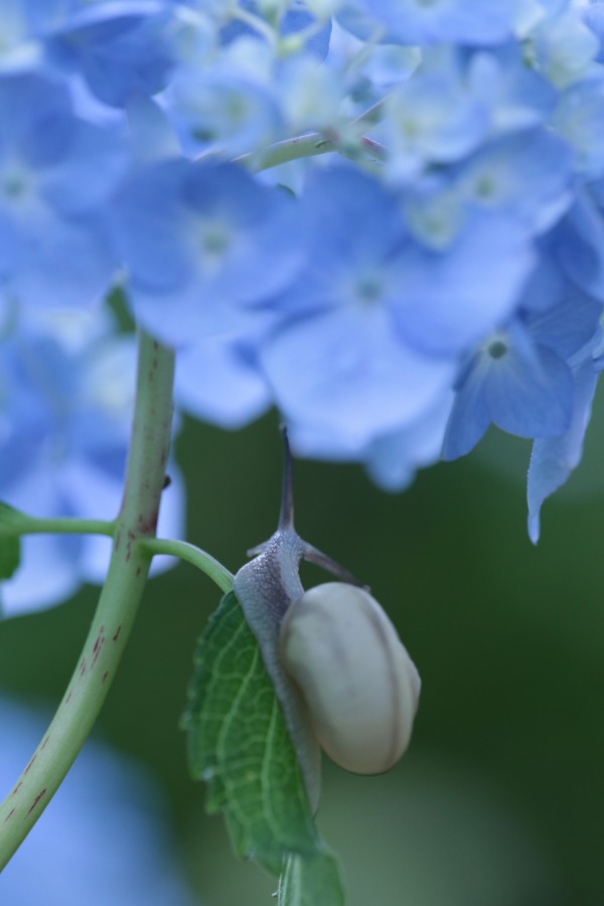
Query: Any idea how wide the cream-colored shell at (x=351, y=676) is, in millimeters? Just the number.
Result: 12
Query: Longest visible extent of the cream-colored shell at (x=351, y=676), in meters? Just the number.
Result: 0.021
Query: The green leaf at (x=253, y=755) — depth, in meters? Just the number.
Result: 0.215
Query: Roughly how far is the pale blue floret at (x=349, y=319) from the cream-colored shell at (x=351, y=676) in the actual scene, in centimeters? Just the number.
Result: 4.5
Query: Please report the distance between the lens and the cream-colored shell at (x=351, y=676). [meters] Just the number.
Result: 0.216
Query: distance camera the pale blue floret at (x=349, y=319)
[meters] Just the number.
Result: 0.190
